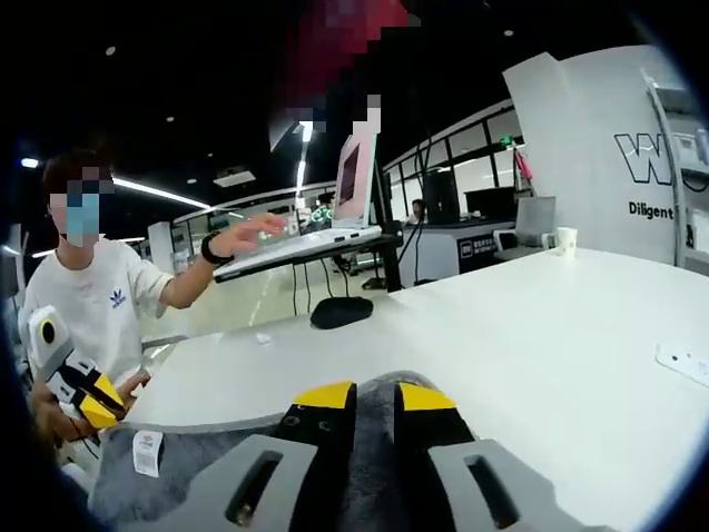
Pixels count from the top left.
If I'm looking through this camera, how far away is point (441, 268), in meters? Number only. 2.175
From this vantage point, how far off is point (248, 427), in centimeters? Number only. 14.8
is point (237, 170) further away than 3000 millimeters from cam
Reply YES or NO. YES
